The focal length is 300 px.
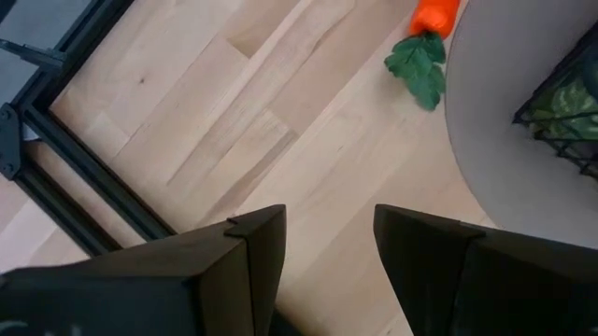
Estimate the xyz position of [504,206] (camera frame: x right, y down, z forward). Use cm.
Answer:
(19.0, 3.3, 28.2)

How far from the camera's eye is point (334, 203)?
28.9cm

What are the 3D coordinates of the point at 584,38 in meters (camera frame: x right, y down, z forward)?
(0.256, -0.120, 0.272)

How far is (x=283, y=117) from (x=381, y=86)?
99mm

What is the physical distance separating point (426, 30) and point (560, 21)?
0.135 meters

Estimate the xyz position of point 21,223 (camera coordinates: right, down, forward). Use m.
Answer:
(-0.272, 0.051, 0.291)

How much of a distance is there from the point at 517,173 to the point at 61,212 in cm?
42.9

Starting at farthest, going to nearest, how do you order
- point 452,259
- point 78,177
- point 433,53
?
point 78,177
point 433,53
point 452,259

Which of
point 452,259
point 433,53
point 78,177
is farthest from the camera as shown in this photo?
point 78,177

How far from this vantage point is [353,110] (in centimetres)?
29.1

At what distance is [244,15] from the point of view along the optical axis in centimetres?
29.7

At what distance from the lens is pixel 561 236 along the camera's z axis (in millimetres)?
277

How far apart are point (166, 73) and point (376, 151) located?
0.218 m

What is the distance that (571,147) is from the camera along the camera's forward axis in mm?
268

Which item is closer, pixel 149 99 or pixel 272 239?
pixel 272 239

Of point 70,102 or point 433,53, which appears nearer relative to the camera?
point 433,53

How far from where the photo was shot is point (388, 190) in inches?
11.33

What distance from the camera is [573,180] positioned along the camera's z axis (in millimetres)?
278

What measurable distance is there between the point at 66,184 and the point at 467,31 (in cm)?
41.7

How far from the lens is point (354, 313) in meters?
0.284

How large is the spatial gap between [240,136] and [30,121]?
20.6 centimetres

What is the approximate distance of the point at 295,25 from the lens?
295mm

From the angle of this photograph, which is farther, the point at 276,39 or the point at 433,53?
the point at 276,39
